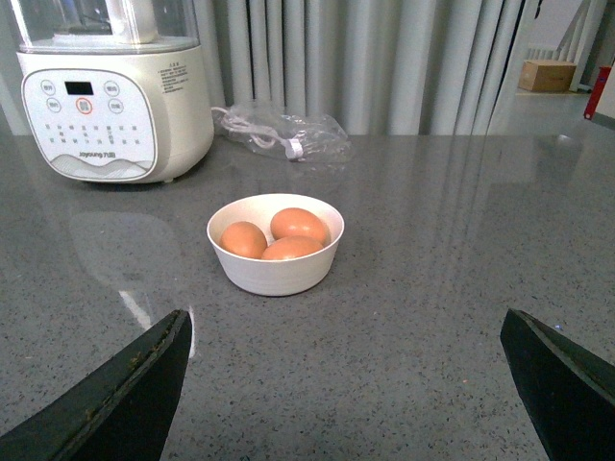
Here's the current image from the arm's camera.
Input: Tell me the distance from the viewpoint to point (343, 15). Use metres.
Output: 0.645
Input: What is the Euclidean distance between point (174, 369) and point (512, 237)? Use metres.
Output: 0.404
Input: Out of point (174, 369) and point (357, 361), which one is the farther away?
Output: point (357, 361)
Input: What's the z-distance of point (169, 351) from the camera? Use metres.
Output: 0.086
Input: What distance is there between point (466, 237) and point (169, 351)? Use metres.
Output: 0.377
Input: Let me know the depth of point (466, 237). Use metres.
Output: 0.405
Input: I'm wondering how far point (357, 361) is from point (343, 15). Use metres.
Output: 0.599
